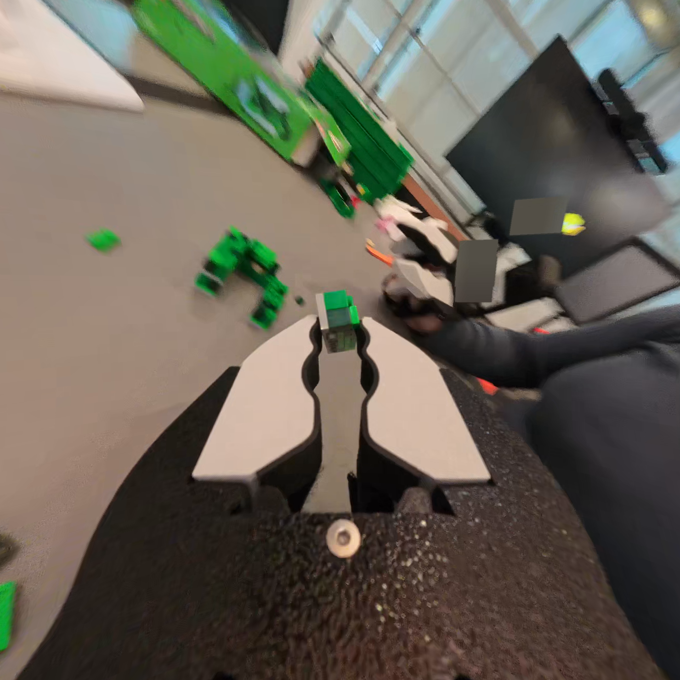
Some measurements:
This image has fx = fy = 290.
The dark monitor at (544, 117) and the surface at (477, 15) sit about 184.1cm from each other.
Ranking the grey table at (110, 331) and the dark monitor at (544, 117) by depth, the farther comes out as the dark monitor.
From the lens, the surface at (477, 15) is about 299.0cm away.
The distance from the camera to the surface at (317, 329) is 12.1cm.
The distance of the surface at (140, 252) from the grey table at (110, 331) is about 6.8cm.
